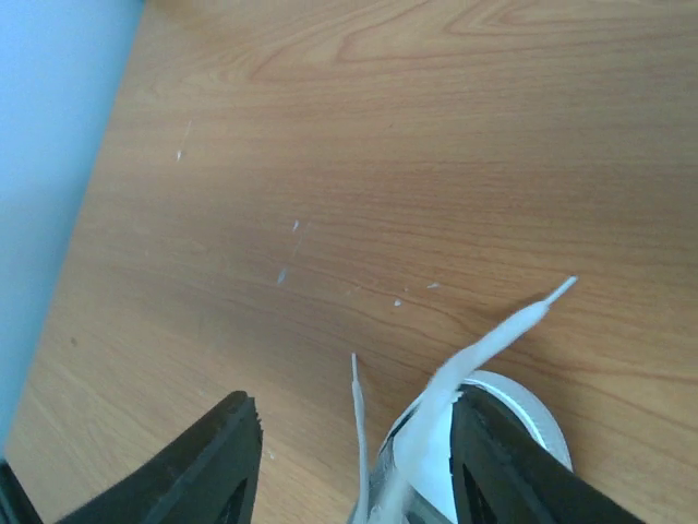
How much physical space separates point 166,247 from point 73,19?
1.349ft

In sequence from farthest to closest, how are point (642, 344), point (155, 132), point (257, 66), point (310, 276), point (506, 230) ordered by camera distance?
1. point (155, 132)
2. point (257, 66)
3. point (310, 276)
4. point (506, 230)
5. point (642, 344)

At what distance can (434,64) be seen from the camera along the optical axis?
10.64 inches

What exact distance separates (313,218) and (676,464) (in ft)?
0.77

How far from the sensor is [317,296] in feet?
0.95

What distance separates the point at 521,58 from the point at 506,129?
0.04 meters

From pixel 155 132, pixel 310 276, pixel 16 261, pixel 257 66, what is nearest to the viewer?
pixel 310 276

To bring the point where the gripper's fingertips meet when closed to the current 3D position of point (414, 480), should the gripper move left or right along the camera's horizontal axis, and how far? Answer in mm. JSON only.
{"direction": "right", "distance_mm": 27}

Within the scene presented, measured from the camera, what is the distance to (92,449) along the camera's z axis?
1.399 feet

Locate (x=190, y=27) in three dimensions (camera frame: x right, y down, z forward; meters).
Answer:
(-0.185, -0.270, 0.491)

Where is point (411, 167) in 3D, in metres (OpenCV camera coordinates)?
(0.038, -0.058, 0.265)

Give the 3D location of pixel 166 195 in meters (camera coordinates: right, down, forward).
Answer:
(-0.190, -0.067, 0.441)

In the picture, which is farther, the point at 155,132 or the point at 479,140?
the point at 155,132

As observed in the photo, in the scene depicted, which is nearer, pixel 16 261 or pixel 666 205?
pixel 666 205

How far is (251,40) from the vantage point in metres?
0.41

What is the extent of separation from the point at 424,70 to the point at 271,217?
15.4cm

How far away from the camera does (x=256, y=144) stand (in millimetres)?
366

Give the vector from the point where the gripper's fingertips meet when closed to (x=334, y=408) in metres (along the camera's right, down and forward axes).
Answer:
(-0.010, 0.057, 0.168)

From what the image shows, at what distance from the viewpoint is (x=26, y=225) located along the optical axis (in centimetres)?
58.2

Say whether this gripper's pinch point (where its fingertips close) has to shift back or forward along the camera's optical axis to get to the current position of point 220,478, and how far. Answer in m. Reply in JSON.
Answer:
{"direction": "back", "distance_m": 0.026}

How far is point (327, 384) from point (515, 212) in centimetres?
15.2

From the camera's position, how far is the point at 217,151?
0.40 m

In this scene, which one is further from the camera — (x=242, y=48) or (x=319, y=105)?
(x=242, y=48)

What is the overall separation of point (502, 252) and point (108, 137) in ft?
1.83

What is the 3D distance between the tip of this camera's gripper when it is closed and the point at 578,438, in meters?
0.14

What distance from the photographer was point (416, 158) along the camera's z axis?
0.868 ft

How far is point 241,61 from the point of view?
408mm
